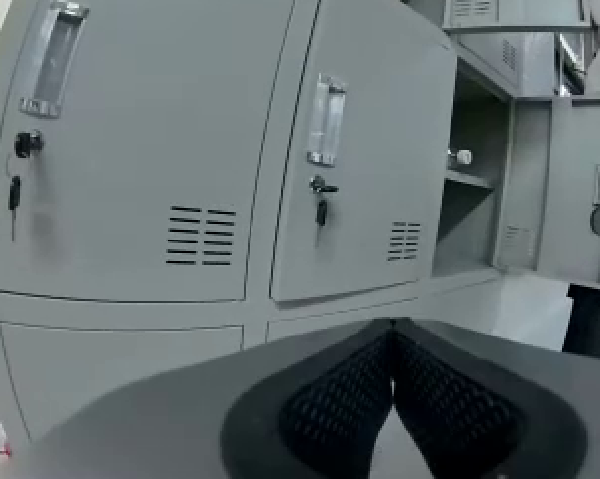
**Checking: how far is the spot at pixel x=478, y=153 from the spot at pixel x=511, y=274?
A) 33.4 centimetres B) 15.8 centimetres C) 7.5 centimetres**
A) 33.4 centimetres

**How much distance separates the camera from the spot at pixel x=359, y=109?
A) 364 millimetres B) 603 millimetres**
A) 364 millimetres

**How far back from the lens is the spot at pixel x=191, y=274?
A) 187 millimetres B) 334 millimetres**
B) 334 millimetres

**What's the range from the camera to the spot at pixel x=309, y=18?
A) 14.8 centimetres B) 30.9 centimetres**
B) 30.9 centimetres

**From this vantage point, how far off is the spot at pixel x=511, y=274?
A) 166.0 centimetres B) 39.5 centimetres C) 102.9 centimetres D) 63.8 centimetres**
D) 63.8 centimetres

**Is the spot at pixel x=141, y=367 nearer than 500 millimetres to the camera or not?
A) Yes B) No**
A) Yes

